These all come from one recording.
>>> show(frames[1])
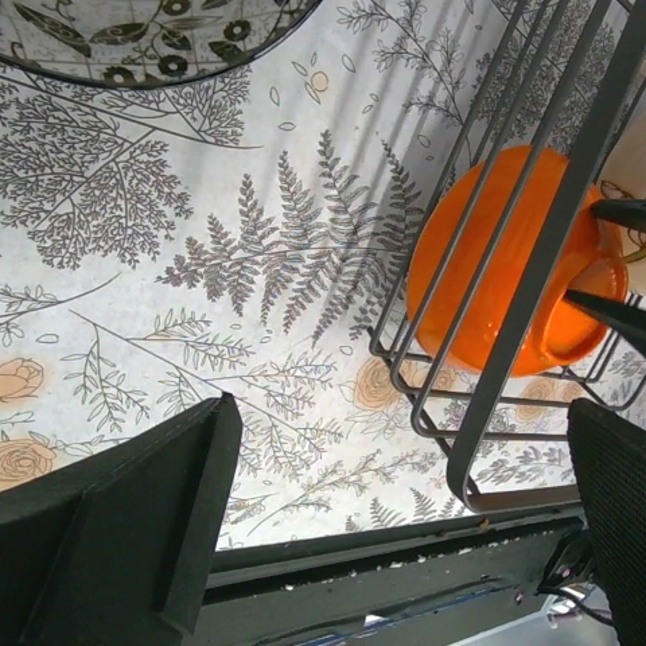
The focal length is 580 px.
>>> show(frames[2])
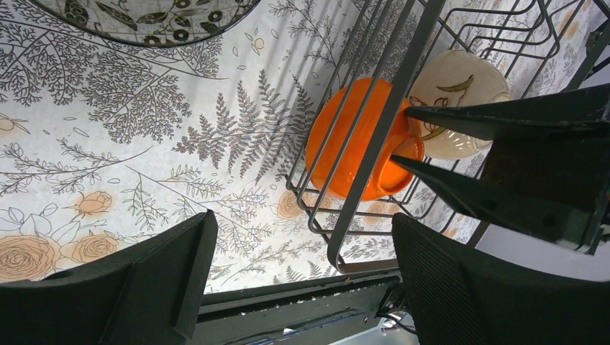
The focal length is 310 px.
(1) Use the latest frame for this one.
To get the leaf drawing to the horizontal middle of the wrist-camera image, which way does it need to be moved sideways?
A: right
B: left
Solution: A: right
